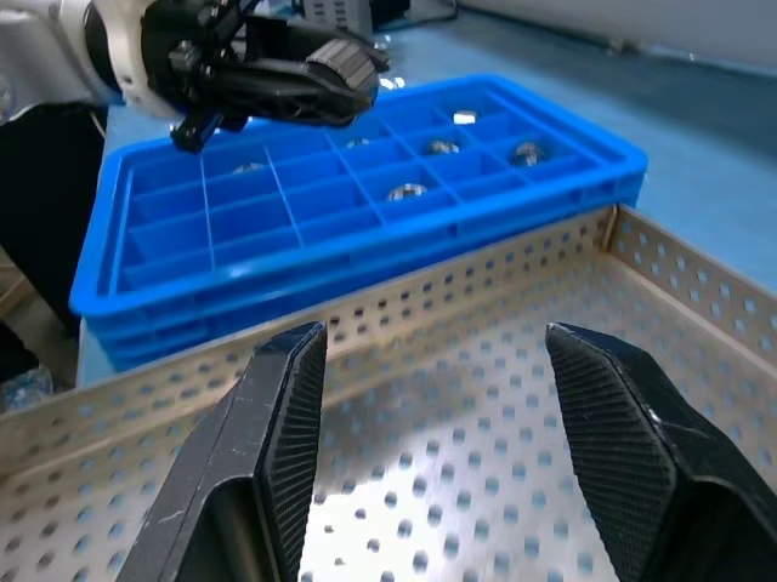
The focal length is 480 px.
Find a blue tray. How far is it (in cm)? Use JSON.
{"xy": [363, 278], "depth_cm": 27.6}
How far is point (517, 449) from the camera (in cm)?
22.7
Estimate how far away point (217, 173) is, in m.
0.412
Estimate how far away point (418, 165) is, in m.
0.370
